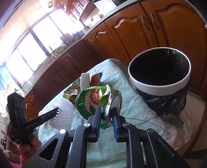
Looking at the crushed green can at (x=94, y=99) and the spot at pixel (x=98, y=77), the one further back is the spot at pixel (x=98, y=77).
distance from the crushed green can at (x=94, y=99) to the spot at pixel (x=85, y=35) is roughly 1320 mm
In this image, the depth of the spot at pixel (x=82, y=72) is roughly 1587 mm.
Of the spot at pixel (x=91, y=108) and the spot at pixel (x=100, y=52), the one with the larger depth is the spot at pixel (x=100, y=52).
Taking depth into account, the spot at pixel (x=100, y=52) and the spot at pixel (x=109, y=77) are 1084 mm apart.
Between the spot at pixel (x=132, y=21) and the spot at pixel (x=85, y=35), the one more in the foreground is the spot at pixel (x=132, y=21).
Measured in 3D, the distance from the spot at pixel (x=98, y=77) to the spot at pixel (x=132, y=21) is 497 mm.
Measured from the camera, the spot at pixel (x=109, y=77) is 315 mm away.
